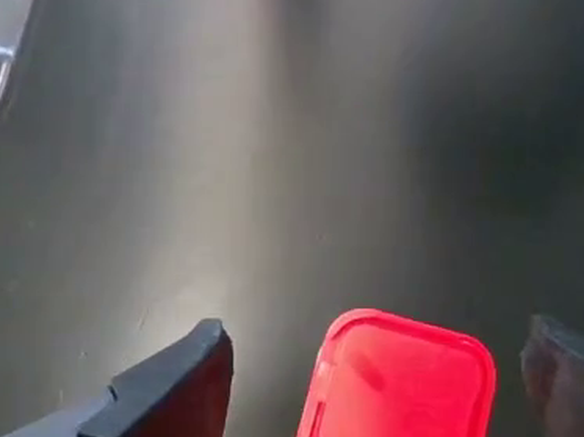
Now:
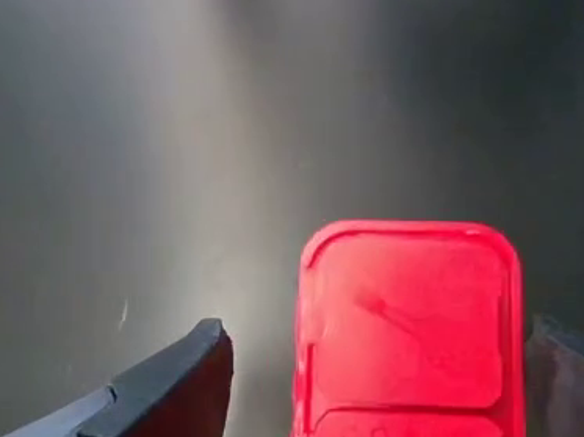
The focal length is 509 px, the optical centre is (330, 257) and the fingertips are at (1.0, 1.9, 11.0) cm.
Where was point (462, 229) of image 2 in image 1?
[458, 338]
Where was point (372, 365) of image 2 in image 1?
[364, 430]
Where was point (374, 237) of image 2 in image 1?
[390, 329]
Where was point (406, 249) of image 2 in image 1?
[411, 346]
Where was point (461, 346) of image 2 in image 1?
[437, 432]
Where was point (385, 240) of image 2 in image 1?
[397, 334]
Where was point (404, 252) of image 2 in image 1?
[410, 348]
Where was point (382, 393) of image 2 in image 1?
out of view
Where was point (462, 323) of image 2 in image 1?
[442, 414]
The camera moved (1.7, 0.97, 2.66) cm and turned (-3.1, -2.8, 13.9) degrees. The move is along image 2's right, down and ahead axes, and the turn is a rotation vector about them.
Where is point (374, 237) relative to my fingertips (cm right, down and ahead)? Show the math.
In image 1: (390, 329)
Lens distortion: small
Without the rotation = (390, 329) rotated by (3.1, 2.8, -13.9) degrees = (427, 282)
Shift in x = 427 - 374 = 53 px
Pixels from centre = 427 - 330 = 97 px
Depth = (focal length × move right - pixels from centre × move ahead) / shift = (509 × 1.7 - 97 × 2.66) / 53 = (865.3 - 258.02) / 53 = 607.28 / 53 = 11.5 cm
Right of the camera = (x - centre x) × depth / focal length = (374 - 330) × 11.5 / 509 = 1.0 cm
Down from the camera = (y - centre y) × depth / focal length = (237 - 257) × 11.5 / 509 = -0.5 cm
Offset = (right, down, depth) - fingertips = (1.0, -0.5, 11.5) - (1.0, 1.9, 11.0) = (0.0, -2.4, 0.5) cm
Between the fingers? no
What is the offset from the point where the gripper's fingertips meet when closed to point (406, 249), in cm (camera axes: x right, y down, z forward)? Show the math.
In image 1: (411, 346)
Lens distortion: small
Without the rotation = (411, 346) rotated by (3.1, 2.8, -13.9) degrees = (452, 294)
Shift in x = 452 - 406 = 46 px
Pixels from centre = 452 - 330 = 122 px
Depth = (focal length × move right - pixels from centre × move ahead) / shift = (509 × 1.7 - 122 × 2.66) / 46 = (865.3 - 324.52) / 46 = 540.78 / 46 = 11.8 cm
Right of the camera = (x - centre x) × depth / focal length = (406 - 330) × 11.8 / 509 = 1.8 cm
Down from the camera = (y - centre y) × depth / focal length = (249 - 257) × 11.8 / 509 = -0.2 cm
Offset = (right, down, depth) - fingertips = (1.8, -0.2, 11.8) - (1.0, 1.9, 11.0) = (0.8, -2.1, 0.8) cm
Between the fingers? maybe
